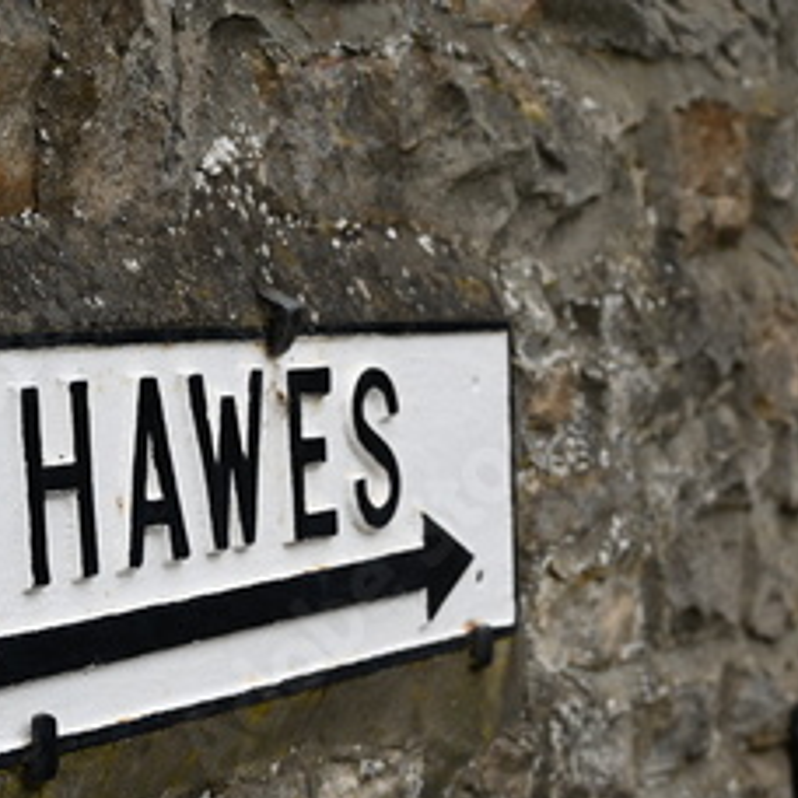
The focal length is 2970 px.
Operator: Depth estimate for the spot at pixel column 159, row 425, please. Give it in m. Answer in a sentence.
Robot: Relative to the camera, the spot at pixel column 159, row 425 sits at a depth of 1.92 m.
Operator: How far back from the lens is the letter h (m)? Answer in a sentence.
Robot: Along the camera's viewing axis, the letter h is 1.86 m out.
Operator: Where along the depth axis is the black arrow, counting from the camera (m)? Answer in a sentence.
Robot: The black arrow appears at a camera distance of 1.98 m.
Operator: Compute the depth of the white metal sign in camera coordinates. Give it in m. Answer in a sentence.
Robot: Measured from the camera, the white metal sign is 1.93 m away.
